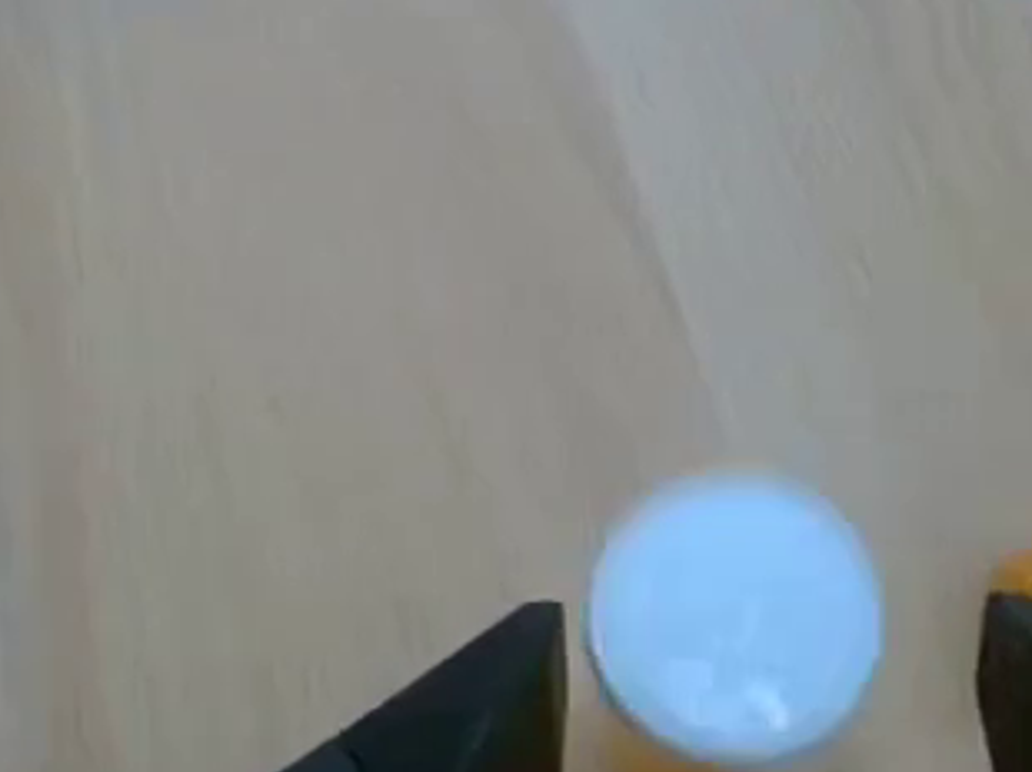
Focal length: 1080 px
Query: Looking at the picture, what's the actual width of the white cap at <737, 590>?
Result: 25 mm
